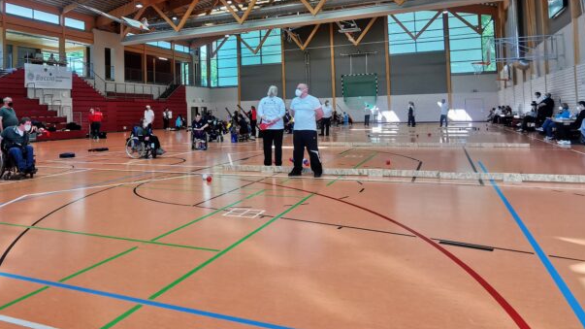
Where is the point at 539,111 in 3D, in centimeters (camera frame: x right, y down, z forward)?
(942, -217, 1811)

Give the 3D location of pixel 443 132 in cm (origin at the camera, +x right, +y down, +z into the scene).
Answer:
(701, -161, 2140)

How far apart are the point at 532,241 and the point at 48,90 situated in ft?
77.8

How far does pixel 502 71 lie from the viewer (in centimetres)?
2724

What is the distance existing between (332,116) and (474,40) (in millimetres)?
11971

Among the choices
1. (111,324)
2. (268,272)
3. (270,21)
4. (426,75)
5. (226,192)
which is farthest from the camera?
(426,75)

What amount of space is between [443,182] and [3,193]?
6.81m

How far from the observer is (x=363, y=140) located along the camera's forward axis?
16443 millimetres

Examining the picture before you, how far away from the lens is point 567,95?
54.5 feet

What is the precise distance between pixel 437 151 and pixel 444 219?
311 inches

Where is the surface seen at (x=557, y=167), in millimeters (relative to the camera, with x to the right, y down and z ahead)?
(4704, 15, 8563)

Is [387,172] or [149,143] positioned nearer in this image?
[387,172]

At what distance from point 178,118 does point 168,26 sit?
688cm

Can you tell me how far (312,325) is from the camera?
2.20 meters

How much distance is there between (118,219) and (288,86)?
33674mm

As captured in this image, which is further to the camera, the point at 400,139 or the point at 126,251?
the point at 400,139

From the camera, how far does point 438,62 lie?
34288 mm

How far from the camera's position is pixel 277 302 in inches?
96.7

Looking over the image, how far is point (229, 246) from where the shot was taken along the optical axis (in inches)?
135

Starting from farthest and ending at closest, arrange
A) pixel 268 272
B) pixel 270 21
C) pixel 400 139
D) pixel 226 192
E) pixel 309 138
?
pixel 270 21, pixel 400 139, pixel 309 138, pixel 226 192, pixel 268 272

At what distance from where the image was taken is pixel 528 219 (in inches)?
182

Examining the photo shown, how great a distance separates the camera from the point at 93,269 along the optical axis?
281cm

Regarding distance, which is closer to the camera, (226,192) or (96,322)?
(96,322)
